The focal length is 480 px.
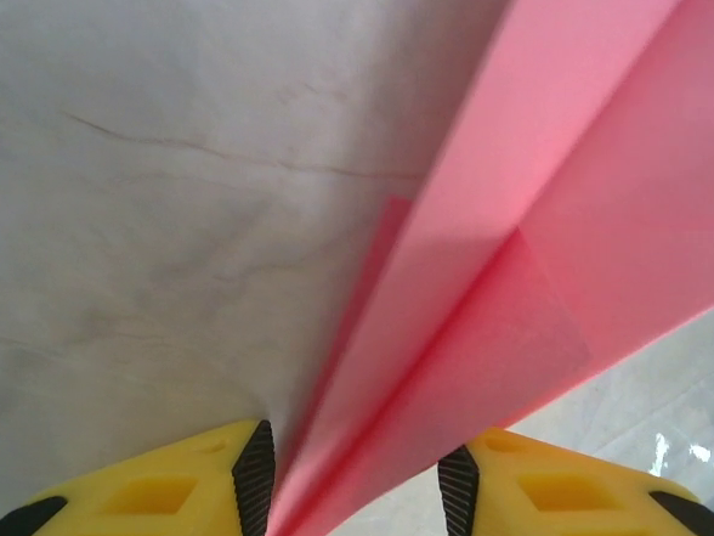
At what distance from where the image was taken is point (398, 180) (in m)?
0.09

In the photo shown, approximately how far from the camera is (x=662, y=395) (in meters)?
0.17

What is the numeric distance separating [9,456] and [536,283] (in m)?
0.10

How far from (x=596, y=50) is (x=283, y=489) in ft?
0.36

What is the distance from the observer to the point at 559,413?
14.2 centimetres

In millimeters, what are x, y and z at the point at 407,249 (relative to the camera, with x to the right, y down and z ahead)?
(10, -4, 92)

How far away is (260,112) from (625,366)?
0.456 ft

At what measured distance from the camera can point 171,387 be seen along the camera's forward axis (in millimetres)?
81

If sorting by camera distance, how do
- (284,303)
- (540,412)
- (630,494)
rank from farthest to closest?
(540,412) > (284,303) > (630,494)

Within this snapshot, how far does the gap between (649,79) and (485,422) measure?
0.08 m

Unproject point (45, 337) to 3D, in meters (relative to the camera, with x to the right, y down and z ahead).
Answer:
(-0.046, 0.010, 0.069)

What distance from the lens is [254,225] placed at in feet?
0.26

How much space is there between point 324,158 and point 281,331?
0.105ft

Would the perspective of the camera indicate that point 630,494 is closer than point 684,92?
Yes

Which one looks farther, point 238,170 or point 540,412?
point 540,412

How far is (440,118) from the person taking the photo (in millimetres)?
87

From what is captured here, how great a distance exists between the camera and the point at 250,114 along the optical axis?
72mm

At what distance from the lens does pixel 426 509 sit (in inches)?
5.04

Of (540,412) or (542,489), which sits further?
(540,412)

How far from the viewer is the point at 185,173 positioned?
70 mm

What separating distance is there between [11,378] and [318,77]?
2.53 inches

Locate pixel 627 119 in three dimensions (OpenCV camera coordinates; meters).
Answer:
(0.057, -0.032, 0.101)

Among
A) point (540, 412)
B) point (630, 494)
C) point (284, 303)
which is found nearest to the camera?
point (630, 494)
